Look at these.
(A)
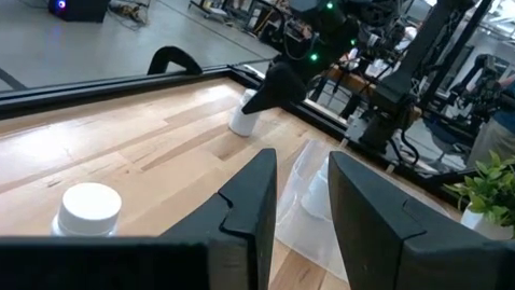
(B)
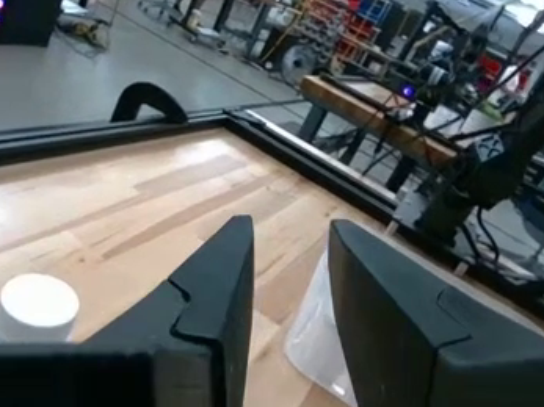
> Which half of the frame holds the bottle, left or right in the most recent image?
left
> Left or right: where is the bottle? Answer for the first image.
left
